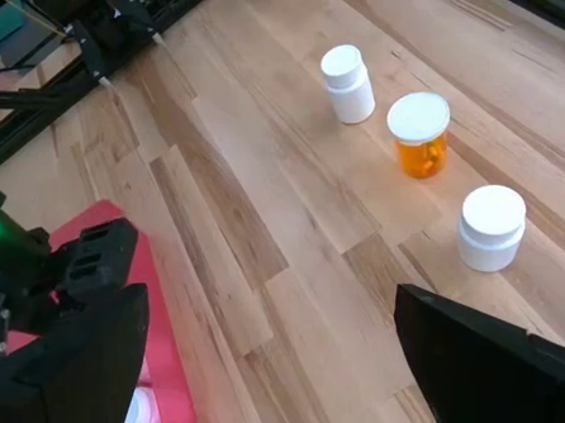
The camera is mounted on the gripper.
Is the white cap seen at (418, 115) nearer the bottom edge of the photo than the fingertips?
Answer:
No.
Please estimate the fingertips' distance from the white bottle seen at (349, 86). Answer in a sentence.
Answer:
The distance from the fingertips to the white bottle seen at (349, 86) is 12.4 inches.
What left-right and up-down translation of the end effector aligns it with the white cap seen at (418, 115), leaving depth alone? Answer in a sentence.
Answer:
The horizontal and vertical correction to target the white cap seen at (418, 115) is 5.0 inches right and 1.0 inches up.
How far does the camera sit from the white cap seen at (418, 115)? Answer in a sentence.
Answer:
Along the camera's viewing axis, the white cap seen at (418, 115) is 12.5 inches out.
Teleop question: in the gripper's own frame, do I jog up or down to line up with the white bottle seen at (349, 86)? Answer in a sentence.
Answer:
In gripper coordinates, the vertical direction toward the white bottle seen at (349, 86) is up.
